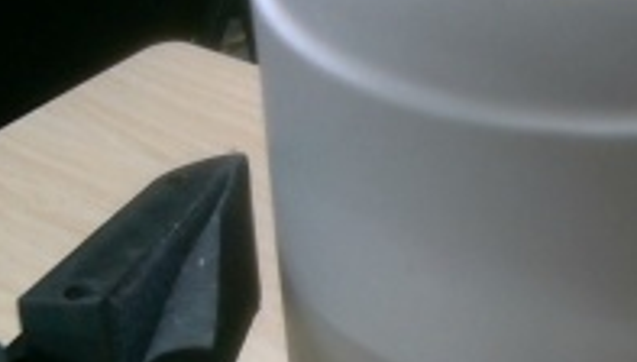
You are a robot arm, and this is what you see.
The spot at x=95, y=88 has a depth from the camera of 53.5 centimetres.
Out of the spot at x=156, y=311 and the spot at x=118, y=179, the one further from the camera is the spot at x=118, y=179.
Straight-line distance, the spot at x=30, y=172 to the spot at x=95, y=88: 8.9 centimetres.
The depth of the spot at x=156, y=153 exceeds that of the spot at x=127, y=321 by 39.9 centimetres.
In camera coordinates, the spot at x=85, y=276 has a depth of 7.3 centimetres.
